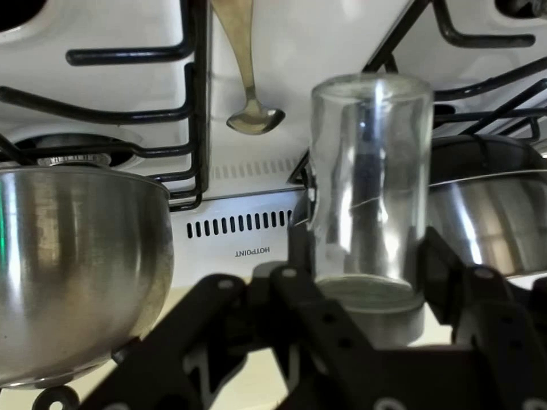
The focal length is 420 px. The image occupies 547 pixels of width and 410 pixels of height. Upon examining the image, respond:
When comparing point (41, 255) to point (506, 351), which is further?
point (41, 255)

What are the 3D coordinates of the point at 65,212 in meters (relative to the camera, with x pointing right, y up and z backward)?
(-0.132, -0.005, -0.269)

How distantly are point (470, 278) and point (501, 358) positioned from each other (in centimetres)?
4.3

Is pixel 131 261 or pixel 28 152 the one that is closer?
pixel 28 152

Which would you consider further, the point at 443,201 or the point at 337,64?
the point at 443,201

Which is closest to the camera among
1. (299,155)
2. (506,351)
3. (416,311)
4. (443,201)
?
(506,351)

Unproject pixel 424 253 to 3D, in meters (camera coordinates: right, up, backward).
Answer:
(0.054, -0.017, -0.149)

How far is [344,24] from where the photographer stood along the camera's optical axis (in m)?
0.219

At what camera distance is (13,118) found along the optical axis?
28.7 centimetres

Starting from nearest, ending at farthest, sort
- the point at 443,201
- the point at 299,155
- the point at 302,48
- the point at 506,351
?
the point at 506,351, the point at 302,48, the point at 443,201, the point at 299,155

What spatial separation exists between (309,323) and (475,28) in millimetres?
252

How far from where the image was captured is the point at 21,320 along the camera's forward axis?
10.33 inches

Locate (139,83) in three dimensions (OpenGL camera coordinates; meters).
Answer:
(-0.083, 0.076, -0.262)

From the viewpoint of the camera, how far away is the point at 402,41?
0.248m

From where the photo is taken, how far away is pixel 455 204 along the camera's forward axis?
0.293 metres

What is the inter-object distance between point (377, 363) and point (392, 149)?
84 mm

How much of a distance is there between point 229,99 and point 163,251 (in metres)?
0.131

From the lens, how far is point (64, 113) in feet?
0.684

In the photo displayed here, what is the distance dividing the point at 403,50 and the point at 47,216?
245 mm

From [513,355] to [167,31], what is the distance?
0.209m

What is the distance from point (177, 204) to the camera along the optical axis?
0.468 metres

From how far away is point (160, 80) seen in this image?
0.260 m

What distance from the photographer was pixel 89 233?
0.278m
